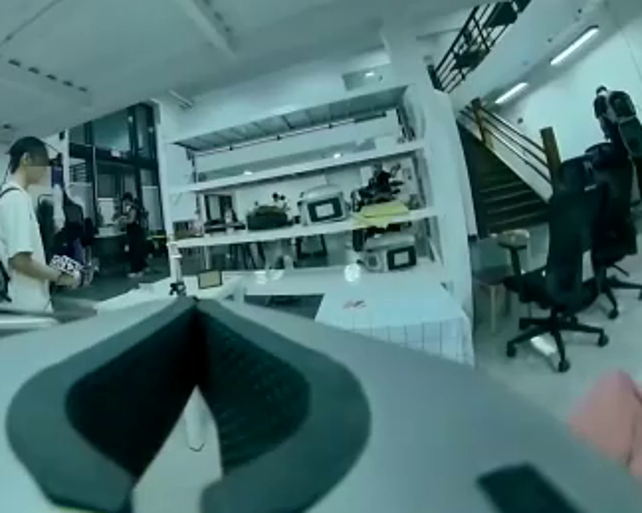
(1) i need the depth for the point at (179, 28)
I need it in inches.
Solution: 67.3 inches
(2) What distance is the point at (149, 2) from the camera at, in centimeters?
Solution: 131.0 centimeters
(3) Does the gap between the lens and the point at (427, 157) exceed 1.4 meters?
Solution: yes
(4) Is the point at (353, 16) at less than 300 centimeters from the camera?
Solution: yes
